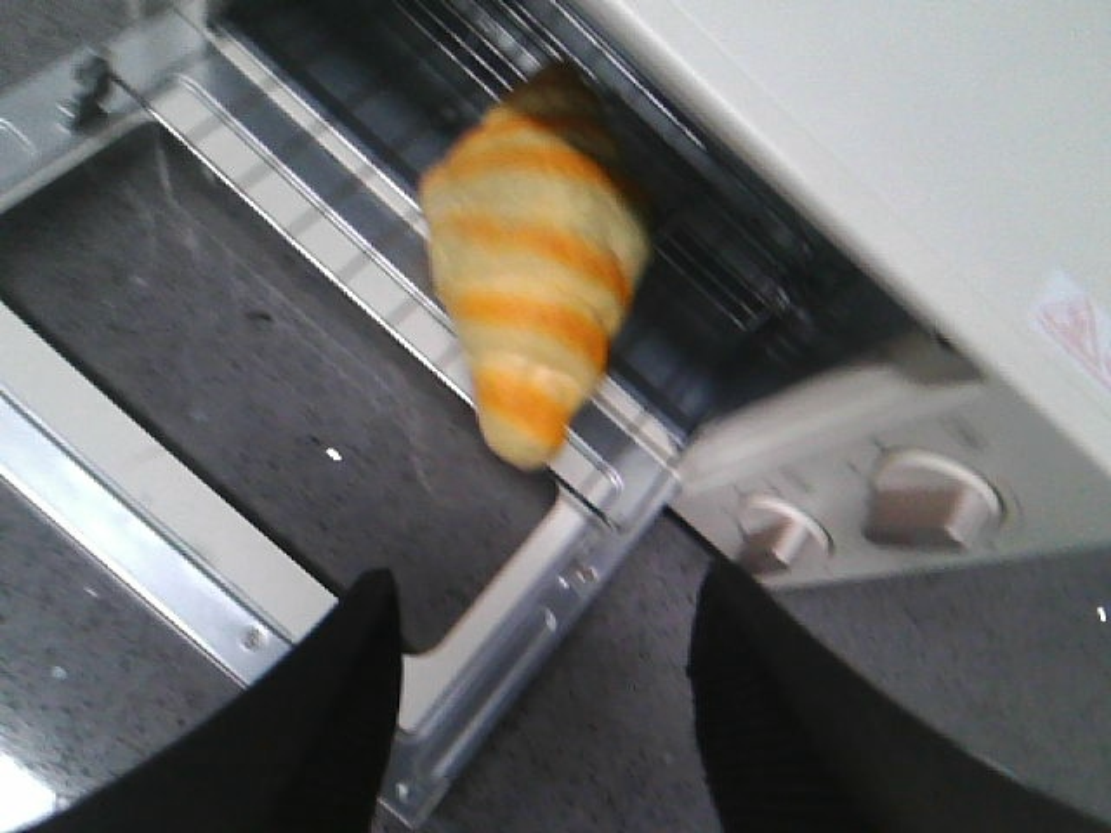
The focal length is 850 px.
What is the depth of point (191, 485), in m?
0.285
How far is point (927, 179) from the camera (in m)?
0.215
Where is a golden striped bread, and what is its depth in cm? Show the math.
Location: (539, 242)
Edges: (494, 106), (588, 395)
Apparent size = √((588 - 494)² + (395 - 106)²) = 304 px
Physical size ≈ 10.1 cm
Distance from the camera = focal length · physical size / apparent size = 850 · 10.1 / 304 = 28.2 cm
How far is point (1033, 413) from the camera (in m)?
0.221
